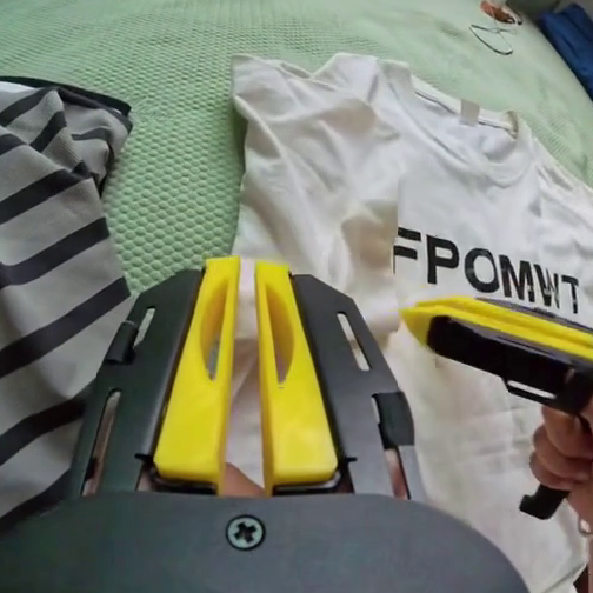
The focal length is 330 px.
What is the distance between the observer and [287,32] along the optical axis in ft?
1.02

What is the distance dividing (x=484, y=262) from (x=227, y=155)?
0.814 ft

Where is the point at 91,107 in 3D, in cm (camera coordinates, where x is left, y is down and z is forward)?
(13.8, -13.1, 17.6)

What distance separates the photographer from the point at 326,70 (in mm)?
291

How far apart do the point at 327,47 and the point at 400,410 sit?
0.40m

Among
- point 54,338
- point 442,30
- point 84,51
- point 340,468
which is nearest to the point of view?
point 340,468

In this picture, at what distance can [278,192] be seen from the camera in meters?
0.23

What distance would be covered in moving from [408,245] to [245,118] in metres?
0.17

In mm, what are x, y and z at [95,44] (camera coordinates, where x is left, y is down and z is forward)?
(196, -259, 235)

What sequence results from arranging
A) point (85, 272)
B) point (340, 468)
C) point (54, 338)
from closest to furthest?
point (340, 468)
point (54, 338)
point (85, 272)

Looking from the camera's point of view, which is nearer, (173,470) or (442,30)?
(173,470)

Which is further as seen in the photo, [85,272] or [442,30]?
[442,30]

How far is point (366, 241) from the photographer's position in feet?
0.84

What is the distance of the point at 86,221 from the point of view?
0.16m

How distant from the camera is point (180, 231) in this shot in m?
0.21

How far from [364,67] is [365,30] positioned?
13.6cm

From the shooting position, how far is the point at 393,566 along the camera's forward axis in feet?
0.15

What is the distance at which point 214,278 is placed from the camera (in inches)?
4.38

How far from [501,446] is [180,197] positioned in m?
0.33

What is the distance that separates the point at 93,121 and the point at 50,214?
0.257 ft

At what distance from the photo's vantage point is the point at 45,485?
12.0cm

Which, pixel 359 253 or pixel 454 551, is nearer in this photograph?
pixel 454 551

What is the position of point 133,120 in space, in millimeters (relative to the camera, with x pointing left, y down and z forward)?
(127, -141, 220)
